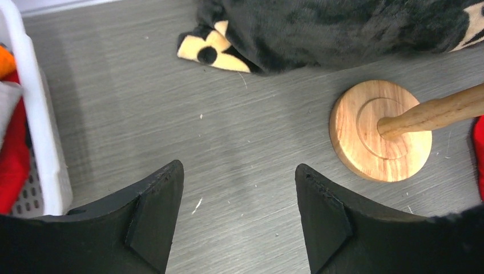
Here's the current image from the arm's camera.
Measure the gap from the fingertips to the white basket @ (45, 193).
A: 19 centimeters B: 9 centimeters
A

